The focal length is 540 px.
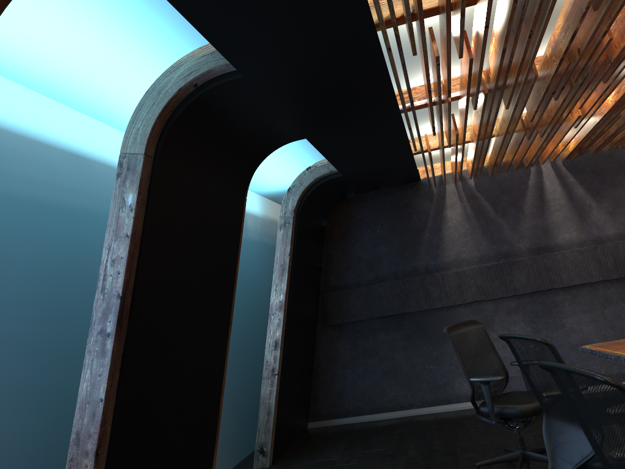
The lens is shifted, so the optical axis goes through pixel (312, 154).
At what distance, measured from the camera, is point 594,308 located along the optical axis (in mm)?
6872

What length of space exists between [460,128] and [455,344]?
2.03 meters

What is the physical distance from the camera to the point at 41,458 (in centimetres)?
351

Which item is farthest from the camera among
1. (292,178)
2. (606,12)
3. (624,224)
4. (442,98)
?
(292,178)

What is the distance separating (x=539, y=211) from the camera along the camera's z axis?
7299 mm

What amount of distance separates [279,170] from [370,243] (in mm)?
1704

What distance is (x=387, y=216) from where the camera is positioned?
7790mm

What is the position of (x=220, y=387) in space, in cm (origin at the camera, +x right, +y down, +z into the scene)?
(-77, 195, 447)

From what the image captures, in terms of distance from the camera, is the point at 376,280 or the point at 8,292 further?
the point at 376,280

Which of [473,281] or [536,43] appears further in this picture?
[473,281]

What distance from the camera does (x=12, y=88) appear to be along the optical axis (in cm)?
401

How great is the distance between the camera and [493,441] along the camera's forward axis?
5379mm

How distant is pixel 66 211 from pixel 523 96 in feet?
12.6

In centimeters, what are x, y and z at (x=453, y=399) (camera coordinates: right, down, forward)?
(185, 322, 703)

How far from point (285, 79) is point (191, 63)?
60 centimetres

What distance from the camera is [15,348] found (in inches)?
138

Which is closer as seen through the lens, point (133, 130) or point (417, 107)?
point (133, 130)

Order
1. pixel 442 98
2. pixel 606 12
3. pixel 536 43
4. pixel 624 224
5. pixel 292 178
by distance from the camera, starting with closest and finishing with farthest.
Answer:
1. pixel 606 12
2. pixel 536 43
3. pixel 442 98
4. pixel 624 224
5. pixel 292 178

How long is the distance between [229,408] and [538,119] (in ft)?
15.5

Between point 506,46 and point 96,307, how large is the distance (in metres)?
2.92

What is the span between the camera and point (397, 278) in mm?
7554

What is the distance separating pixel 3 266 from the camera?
3.55 meters

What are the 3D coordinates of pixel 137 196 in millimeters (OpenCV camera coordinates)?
(-1065, 256, 3248)
